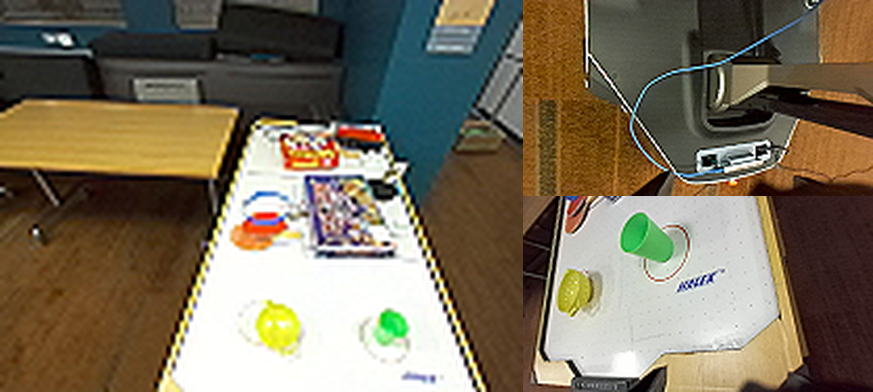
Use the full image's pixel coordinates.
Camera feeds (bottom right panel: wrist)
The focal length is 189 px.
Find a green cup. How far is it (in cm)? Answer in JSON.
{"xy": [647, 238], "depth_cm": 31.6}
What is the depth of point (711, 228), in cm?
33.9
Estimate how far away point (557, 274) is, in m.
0.690
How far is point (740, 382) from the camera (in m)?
0.252
